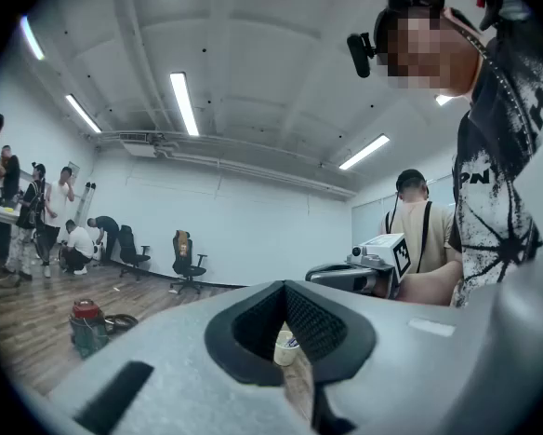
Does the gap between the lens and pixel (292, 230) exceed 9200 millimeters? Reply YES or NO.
NO.
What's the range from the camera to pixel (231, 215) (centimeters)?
344.9 centimeters.
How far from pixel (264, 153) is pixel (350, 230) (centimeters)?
358.8 centimeters.
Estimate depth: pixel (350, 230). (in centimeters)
419.5 centimeters.
